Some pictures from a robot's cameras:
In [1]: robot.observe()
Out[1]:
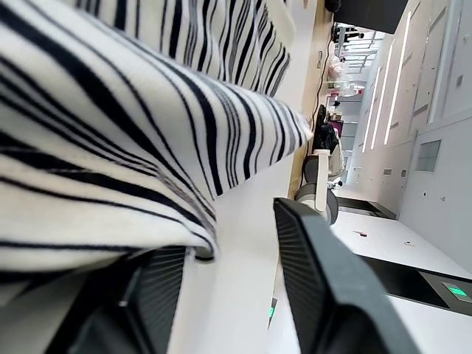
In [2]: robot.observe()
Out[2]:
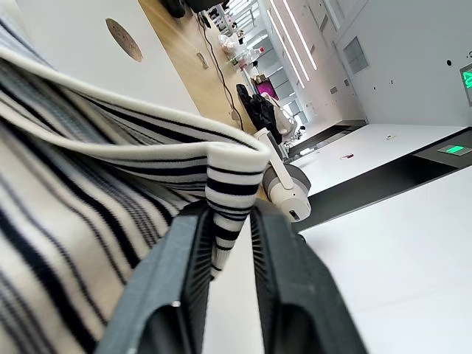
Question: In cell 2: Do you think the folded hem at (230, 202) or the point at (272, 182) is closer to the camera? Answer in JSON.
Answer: {"answer": "folded hem at (230, 202)"}

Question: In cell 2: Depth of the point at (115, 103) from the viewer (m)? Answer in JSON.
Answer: {"answer_m": 0.090}

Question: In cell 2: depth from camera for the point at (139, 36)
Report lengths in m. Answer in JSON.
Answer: {"answer_m": 0.303}

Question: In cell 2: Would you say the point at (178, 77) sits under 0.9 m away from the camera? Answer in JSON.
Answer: {"answer": true}

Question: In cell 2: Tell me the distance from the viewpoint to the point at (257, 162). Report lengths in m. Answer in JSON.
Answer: {"answer_m": 0.074}

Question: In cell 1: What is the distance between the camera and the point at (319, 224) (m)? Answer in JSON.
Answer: {"answer_m": 0.073}

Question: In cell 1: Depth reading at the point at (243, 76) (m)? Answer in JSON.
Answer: {"answer_m": 0.130}

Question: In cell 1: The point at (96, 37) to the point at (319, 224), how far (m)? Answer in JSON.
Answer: {"answer_m": 0.081}

